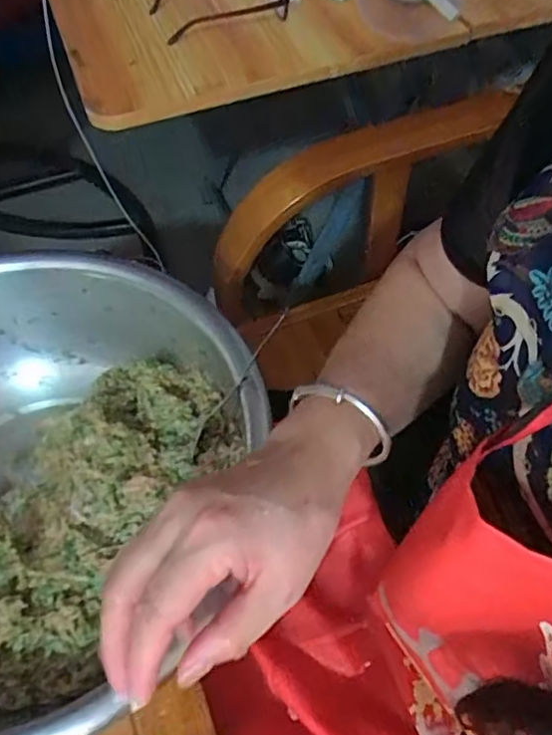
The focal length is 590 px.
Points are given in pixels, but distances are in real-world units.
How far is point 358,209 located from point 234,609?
0.922m

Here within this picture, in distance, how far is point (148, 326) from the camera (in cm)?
55.3

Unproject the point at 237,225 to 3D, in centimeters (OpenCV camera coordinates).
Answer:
(-4.9, -17.9, 74.6)

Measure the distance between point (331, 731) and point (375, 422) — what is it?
10.59 inches

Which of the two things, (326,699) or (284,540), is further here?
(326,699)

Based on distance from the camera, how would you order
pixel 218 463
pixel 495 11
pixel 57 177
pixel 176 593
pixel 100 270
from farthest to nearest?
pixel 57 177 → pixel 495 11 → pixel 100 270 → pixel 218 463 → pixel 176 593

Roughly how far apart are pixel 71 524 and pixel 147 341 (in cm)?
18.6

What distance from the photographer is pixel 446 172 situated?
79.7 centimetres

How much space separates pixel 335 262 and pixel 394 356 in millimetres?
815

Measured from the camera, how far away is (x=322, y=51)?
635mm

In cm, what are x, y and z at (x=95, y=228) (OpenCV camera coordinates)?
(-48.1, -37.0, 156.4)

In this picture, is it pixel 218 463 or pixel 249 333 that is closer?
pixel 218 463

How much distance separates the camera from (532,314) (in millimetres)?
270

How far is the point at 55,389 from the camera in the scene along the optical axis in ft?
1.968

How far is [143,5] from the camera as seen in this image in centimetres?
74.8

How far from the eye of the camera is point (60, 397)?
1.963ft

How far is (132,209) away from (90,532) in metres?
1.199

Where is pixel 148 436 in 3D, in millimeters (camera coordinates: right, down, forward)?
(-107, 58, 497)

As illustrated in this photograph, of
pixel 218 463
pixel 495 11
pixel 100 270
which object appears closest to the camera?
pixel 218 463

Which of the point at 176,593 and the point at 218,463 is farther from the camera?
the point at 218,463

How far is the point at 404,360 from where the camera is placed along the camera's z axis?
14.95 inches

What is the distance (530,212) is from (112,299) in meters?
0.393

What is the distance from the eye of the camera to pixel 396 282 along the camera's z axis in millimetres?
424
